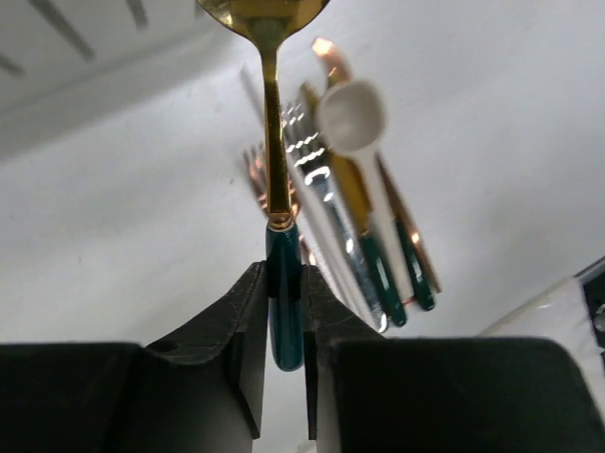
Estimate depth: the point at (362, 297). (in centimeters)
Depth: 30.7 centimeters.
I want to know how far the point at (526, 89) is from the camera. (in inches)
12.6 inches or so.
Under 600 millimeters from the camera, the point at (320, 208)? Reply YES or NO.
YES
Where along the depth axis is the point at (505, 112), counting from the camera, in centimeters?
Approximately 31.9 centimeters.
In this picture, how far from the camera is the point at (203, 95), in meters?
Maybe 0.257 meters.
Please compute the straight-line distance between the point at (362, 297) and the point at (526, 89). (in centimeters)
~21.7 centimeters
